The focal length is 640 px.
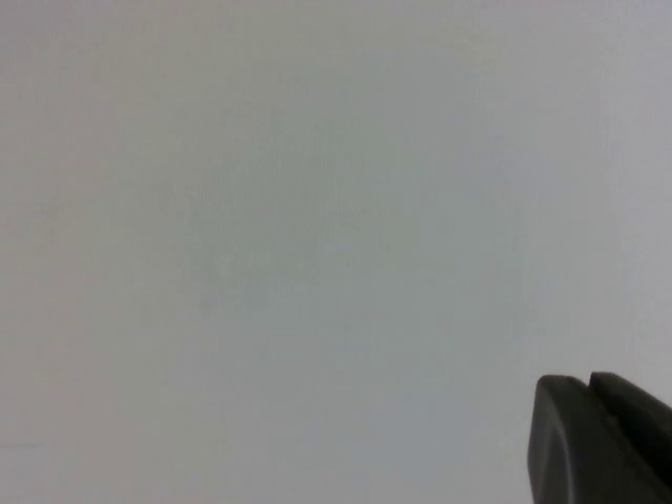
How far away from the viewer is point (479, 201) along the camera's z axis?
548mm

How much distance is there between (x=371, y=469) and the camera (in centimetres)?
55.6

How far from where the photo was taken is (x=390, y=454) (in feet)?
1.821

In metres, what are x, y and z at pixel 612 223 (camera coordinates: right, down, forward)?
(0.233, -0.030, 0.547)

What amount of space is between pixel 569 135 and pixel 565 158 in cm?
1.9

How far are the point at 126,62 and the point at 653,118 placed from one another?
450mm

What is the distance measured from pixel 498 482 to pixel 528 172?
26.7cm

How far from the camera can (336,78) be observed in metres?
0.547

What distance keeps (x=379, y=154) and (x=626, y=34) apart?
0.754ft

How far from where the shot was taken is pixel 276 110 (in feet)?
1.800

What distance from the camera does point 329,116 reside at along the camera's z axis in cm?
54.8

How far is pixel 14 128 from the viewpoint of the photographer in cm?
55.4

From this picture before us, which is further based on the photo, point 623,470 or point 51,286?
point 51,286

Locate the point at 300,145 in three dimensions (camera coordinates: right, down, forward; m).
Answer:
(-0.032, -0.097, 0.549)

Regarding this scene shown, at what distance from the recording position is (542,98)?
21.46 inches

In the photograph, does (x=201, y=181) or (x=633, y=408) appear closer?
(x=633, y=408)

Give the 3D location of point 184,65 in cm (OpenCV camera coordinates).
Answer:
(-13.2, -16.5, 54.9)

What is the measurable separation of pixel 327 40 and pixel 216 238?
194mm

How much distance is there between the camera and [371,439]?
1.822ft

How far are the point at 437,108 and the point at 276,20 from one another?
15.6 cm

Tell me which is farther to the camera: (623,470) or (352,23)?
(352,23)
